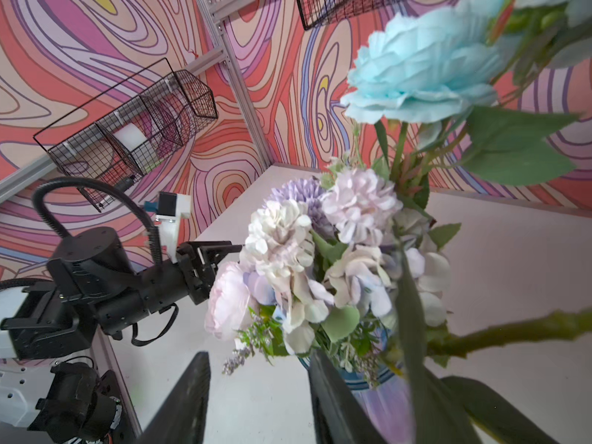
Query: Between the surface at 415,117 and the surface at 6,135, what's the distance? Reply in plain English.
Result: Around 28.6 inches, point to point.
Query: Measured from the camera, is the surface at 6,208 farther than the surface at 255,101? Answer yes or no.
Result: no
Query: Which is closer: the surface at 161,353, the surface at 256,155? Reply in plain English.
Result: The surface at 161,353 sits closer.
